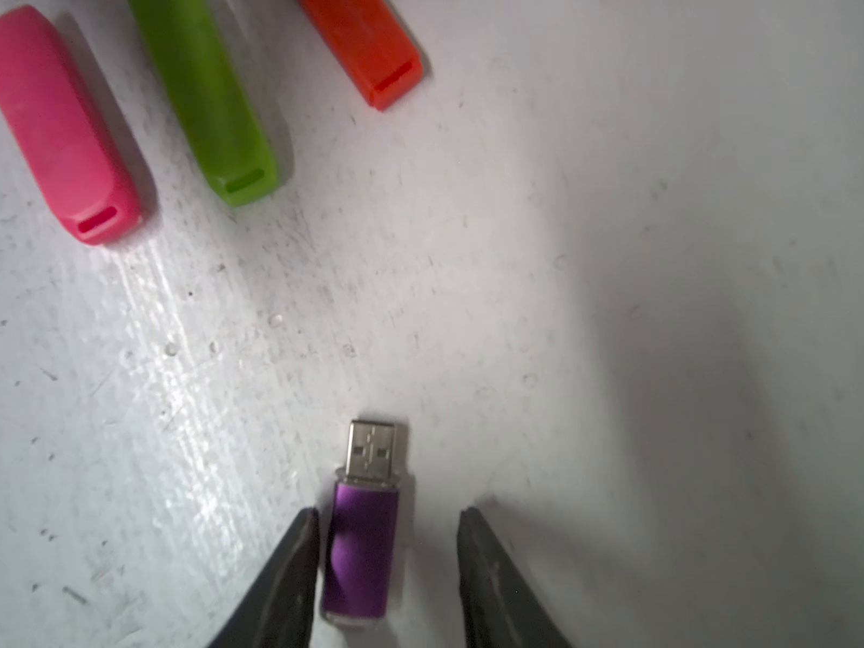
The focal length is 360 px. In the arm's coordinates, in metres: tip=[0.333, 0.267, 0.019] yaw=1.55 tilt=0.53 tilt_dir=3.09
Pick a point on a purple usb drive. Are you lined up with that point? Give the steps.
Purple usb drive: at (360, 538)
Where the gripper would land: (390, 528)
Offset right in the image ≈ -0.008 m
Offset up in the image ≈ -0.001 m
Image right, in the arm's axes = (cos(yaw), sin(yaw)) = (cos(1.55), sin(1.55)) = (0.021, 1.000)
Image up, in the arm's axes = (-sin(yaw), cos(yaw)) = (-1.000, 0.021)
Move = offset right × image right + offset up × image up = -0.008 × (0.021, 1.000) + (-0.001) × (-1.000, 0.021) = (0.001, -0.008) m
Goal = tip + move = (0.333, 0.267) + (0.001, -0.008) = (0.334, 0.259) m
Distance to move = √(0.001² + (-0.008)²) = 0.008 m
Lined up (within 0.02 m)? 0.008 < 0.02, so yes
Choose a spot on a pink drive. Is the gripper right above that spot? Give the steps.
Pink drive: at (54, 120)
Where the gripper would land: (390, 528)
Offset right in the image ≈ -0.085 m
Offset up in the image ≈ 0.096 m
Image right, in the arm's axes = (cos(yaw), sin(yaw)) = (cos(1.55), sin(1.55)) = (0.021, 1.000)
Image up, in the arm's axes = (-sin(yaw), cos(yaw)) = (-1.000, 0.021)
Move = offset right × image right + offset up × image up = -0.085 × (0.021, 1.000) + 0.096 × (-1.000, 0.021) = (-0.098, -0.083) m
Goal = tip + move = (0.333, 0.267) + (-0.098, -0.083) = (0.235, 0.184) m
Distance to move = √((-0.098)² + (-0.083)²) = 0.128 m
Lined up (within 0.02 m)? 0.128 ≥ 0.02, so no
